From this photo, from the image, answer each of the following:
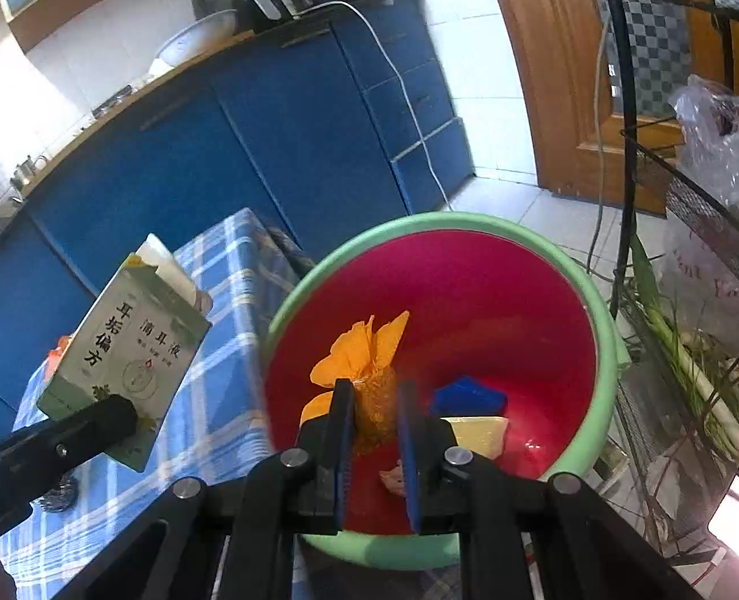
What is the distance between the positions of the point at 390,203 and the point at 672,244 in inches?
33.56

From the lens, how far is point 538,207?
1.056 meters

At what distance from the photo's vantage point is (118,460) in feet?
0.356

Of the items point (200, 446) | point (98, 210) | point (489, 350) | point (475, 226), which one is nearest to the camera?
point (200, 446)

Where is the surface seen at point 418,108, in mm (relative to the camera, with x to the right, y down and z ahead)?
(158, -621, 1012)

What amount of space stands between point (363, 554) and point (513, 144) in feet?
4.191

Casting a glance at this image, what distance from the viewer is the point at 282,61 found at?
26.75 inches

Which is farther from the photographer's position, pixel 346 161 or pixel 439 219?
pixel 346 161

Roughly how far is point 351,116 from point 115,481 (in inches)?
37.17

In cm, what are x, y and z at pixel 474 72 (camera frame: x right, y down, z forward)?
(34.7, -76.3, 96.0)

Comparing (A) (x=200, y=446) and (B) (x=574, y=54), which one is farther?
(B) (x=574, y=54)

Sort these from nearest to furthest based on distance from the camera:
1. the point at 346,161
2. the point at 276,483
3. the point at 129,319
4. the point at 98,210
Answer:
the point at 276,483
the point at 129,319
the point at 98,210
the point at 346,161

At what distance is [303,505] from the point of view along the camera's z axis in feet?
0.220

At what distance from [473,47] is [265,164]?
0.771 meters

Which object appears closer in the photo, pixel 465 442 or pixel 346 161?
pixel 465 442

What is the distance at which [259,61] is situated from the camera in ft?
2.114

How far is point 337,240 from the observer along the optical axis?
98.3cm

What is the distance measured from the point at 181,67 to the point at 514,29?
33.41 inches

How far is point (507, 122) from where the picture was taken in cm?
103.4

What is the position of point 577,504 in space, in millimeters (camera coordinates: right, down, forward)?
(43, 43, 55)

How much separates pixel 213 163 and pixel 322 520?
2.553ft

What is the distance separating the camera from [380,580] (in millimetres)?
173

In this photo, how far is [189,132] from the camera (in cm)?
61.2
